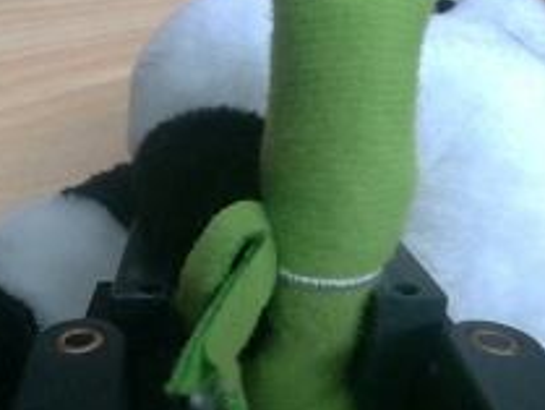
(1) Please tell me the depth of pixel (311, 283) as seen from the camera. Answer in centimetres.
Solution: 7.7 centimetres from the camera.
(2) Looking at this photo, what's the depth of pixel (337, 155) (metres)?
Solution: It's roughly 0.072 metres from the lens.
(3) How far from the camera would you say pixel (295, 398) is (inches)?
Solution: I'd estimate 3.2 inches.
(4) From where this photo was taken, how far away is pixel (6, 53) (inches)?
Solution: Approximately 10.4 inches.
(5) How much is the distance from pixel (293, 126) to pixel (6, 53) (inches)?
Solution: 9.5 inches or so.
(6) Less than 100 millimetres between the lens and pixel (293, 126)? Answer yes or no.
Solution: yes
